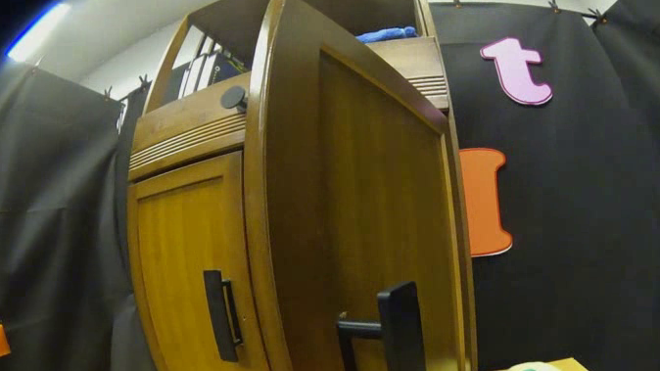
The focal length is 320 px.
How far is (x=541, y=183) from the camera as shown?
2.394 ft

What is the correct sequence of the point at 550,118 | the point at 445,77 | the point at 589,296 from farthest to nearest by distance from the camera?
1. the point at 550,118
2. the point at 589,296
3. the point at 445,77

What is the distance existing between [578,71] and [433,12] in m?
0.581

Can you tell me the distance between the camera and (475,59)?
2.862ft

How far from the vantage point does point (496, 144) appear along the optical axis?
79.4 centimetres

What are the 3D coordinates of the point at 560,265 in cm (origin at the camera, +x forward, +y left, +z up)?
(66.0, -62.8, -22.7)

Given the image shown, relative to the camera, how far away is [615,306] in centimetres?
55.2

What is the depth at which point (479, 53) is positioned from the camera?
34.36 inches

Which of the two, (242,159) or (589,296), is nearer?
(242,159)

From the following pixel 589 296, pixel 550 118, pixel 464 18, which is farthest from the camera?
pixel 464 18

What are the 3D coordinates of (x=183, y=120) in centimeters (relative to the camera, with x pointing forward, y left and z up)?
(51.7, 26.7, 14.2)

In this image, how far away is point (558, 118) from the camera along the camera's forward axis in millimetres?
748

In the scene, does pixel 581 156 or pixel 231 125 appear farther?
pixel 581 156

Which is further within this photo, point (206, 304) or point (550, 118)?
point (550, 118)

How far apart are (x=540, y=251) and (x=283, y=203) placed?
81.2 cm

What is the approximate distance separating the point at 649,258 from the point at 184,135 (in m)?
1.215

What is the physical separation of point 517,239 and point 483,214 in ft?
0.409

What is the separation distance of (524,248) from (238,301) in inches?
28.56

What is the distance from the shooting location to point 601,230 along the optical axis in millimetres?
631

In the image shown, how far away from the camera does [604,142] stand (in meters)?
0.680

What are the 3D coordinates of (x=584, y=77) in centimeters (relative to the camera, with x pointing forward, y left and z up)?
(74.6, -79.0, 48.0)

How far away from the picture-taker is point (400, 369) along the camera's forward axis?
102 millimetres

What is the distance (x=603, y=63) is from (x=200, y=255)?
4.387ft
